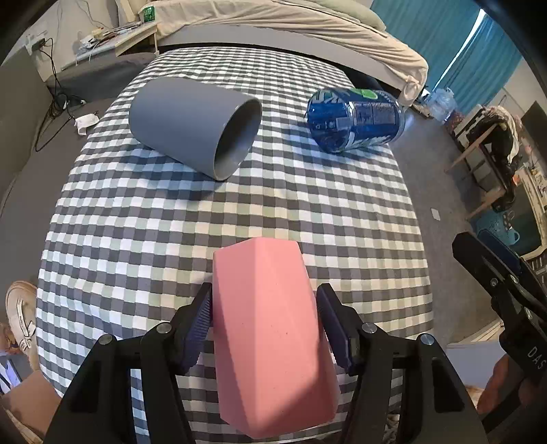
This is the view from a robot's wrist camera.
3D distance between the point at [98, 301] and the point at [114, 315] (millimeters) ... 18
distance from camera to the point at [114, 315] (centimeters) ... 11.6
